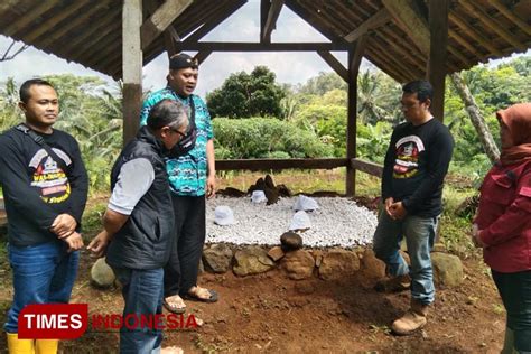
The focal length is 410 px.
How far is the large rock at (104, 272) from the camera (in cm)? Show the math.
Opposite edges: (102, 257), (102, 287)
True size ~ 25.1 cm
Size in the image = 287 - 257 = 30 px
Depth = focal length * true size / size in the image = 410 * 25.1 / 30 = 343.0 cm
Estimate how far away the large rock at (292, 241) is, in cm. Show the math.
Opposite edges: (279, 241), (302, 241)
True size ~ 20.6 cm
Size in the image = 302 - 279 = 23 px
Depth = focal length * true size / size in the image = 410 * 20.6 / 23 = 367.2 cm
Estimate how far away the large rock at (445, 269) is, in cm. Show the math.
Opposite edges: (447, 253), (447, 288)
True size ~ 30.5 cm
Size in the image = 288 - 253 = 35 px
Depth = focal length * true size / size in the image = 410 * 30.5 / 35 = 357.3 cm
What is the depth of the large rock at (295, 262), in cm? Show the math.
Opposite edges: (280, 264), (315, 264)
True size ~ 30.7 cm
Size in the image = 315 - 280 = 35 px
Depth = focal length * true size / size in the image = 410 * 30.7 / 35 = 359.6 cm
